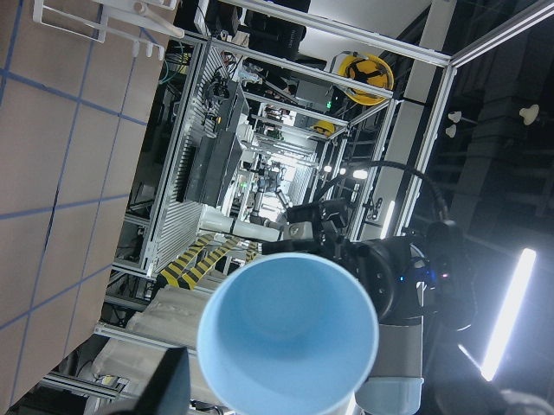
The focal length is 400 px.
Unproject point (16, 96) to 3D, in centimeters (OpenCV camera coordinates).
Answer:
(-43.6, -18.8, 66.4)

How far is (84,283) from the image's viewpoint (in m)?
1.179

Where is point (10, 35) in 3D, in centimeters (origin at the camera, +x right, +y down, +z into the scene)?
(-41.1, -26.7, 61.0)

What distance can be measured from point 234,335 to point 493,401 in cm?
19.7

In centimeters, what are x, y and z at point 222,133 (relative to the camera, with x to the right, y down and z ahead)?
(-29.9, -39.5, 209.5)

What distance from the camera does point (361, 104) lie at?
2.066 meters

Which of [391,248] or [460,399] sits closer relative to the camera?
[460,399]

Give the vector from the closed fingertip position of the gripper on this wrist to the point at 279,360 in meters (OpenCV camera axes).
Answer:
(-0.013, 0.051, 0.128)

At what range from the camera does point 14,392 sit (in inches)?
36.87

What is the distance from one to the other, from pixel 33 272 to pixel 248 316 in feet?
2.556

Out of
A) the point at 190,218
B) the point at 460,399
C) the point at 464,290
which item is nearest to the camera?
the point at 460,399

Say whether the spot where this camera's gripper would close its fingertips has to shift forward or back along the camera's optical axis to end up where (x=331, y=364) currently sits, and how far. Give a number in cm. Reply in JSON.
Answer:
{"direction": "forward", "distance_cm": 11.9}

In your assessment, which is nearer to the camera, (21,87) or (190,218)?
(21,87)

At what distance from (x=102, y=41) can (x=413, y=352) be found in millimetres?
874

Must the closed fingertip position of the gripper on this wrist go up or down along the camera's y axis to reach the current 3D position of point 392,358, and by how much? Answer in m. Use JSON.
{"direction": "down", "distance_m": 0.101}

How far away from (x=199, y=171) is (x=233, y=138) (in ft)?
0.807

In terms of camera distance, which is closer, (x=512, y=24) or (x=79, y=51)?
(x=79, y=51)

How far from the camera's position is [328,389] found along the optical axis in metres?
0.265

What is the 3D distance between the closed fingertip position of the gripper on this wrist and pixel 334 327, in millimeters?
136

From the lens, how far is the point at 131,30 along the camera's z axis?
1018 mm

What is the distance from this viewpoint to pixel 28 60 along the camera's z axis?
26.19 inches

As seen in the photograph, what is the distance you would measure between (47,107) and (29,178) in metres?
0.139

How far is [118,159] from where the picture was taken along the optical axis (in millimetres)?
1169

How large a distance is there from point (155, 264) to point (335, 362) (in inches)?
75.47

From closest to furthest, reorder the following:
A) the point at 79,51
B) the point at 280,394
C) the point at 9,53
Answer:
the point at 280,394, the point at 9,53, the point at 79,51

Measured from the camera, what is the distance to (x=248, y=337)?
291 mm

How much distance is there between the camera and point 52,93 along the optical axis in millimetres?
760
